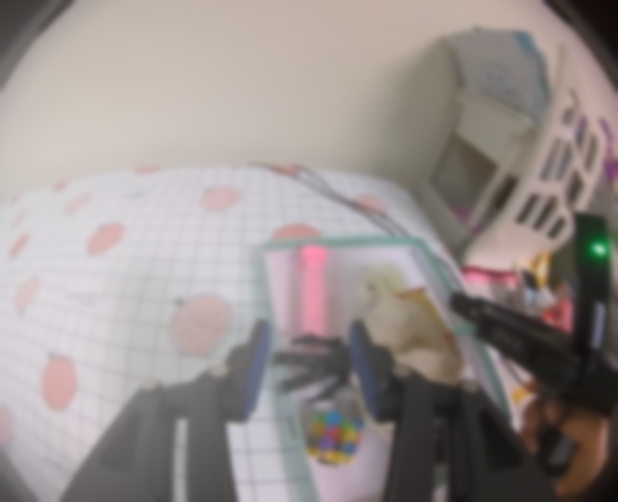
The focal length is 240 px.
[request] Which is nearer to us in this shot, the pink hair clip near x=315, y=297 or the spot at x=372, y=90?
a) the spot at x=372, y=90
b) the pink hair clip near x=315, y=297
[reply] b) the pink hair clip near x=315, y=297
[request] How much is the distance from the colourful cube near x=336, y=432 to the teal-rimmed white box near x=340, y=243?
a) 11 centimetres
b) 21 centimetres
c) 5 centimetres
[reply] b) 21 centimetres
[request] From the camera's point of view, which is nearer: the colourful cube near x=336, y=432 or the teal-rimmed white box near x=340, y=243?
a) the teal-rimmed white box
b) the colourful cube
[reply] b) the colourful cube
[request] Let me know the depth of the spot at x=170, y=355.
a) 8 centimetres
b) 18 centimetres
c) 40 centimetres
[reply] b) 18 centimetres
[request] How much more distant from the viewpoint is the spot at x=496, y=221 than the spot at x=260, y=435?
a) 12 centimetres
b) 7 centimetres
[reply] a) 12 centimetres
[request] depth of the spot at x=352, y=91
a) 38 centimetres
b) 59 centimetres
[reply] a) 38 centimetres
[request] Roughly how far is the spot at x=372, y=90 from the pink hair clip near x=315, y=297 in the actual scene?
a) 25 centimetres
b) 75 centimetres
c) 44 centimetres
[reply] c) 44 centimetres
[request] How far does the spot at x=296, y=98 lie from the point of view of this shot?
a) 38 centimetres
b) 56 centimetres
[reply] a) 38 centimetres
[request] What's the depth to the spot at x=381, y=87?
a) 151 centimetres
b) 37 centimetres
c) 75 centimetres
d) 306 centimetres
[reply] b) 37 centimetres
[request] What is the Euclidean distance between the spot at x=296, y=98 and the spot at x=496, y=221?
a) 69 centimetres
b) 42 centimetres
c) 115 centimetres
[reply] b) 42 centimetres
